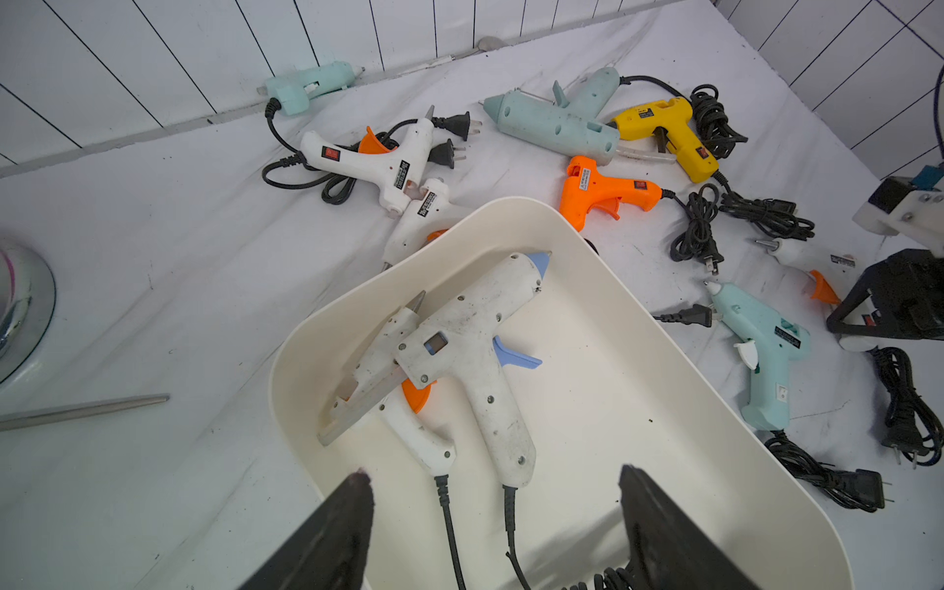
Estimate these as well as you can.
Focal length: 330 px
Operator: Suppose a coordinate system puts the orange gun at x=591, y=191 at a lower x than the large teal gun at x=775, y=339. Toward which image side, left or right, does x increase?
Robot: right
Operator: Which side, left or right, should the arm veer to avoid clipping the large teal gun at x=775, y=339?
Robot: left
